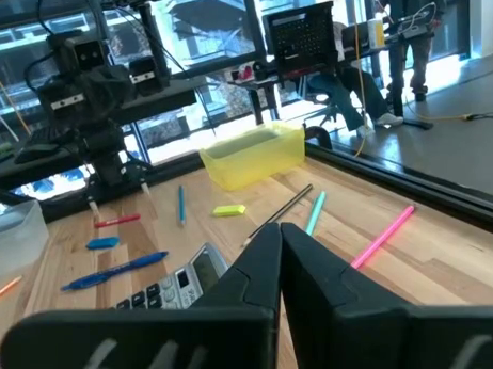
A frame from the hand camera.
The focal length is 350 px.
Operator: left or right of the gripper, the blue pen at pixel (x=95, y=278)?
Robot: left
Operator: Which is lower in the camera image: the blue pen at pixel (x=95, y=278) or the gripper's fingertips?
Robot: the blue pen at pixel (x=95, y=278)
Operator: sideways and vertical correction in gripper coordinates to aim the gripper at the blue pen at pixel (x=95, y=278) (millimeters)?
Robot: left by 216 mm; down by 230 mm
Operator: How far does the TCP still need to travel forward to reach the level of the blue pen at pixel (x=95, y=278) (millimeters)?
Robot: 283 mm
